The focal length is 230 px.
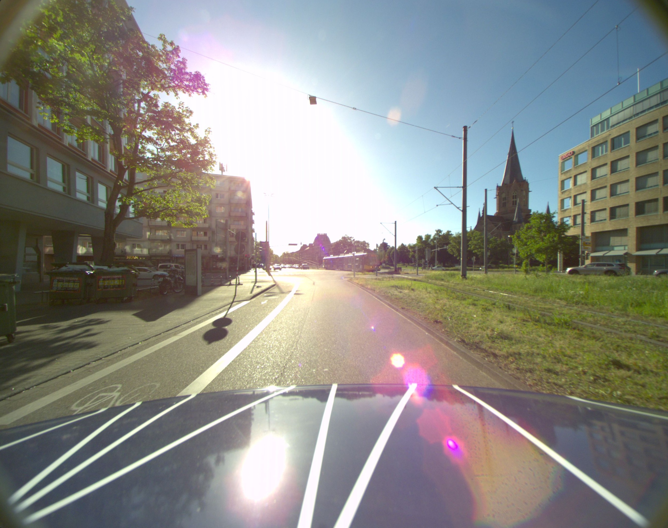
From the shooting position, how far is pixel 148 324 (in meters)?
6.83

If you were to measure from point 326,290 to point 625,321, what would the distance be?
1159 cm

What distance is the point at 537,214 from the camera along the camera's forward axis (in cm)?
1452

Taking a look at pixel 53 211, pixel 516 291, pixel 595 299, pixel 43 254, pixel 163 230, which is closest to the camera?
pixel 595 299

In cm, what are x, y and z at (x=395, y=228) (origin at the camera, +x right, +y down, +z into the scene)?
(839, -537, 3264)

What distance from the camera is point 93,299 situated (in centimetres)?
904

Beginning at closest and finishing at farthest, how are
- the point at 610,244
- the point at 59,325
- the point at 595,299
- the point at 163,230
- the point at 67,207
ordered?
the point at 59,325
the point at 595,299
the point at 67,207
the point at 610,244
the point at 163,230

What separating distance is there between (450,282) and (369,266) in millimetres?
18615

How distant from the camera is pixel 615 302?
7.86 m

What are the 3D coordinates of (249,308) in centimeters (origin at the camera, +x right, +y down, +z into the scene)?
(-346, 167, 942)

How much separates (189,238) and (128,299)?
46073 millimetres

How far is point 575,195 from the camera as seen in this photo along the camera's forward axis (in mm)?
41529

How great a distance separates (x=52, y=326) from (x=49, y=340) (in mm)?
1822

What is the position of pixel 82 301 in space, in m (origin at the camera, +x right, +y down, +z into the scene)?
(-9.79, 1.35, 9.07)

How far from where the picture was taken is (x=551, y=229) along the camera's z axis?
14008mm

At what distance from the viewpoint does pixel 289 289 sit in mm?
15714

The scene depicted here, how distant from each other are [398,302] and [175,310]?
849 centimetres

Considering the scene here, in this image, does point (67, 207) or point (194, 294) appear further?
point (67, 207)

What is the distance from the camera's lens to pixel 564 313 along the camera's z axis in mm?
7437

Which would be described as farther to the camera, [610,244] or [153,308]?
[610,244]

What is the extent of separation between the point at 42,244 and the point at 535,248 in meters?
37.5

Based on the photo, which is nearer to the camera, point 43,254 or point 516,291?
point 516,291

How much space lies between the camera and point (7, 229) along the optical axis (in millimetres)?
12969
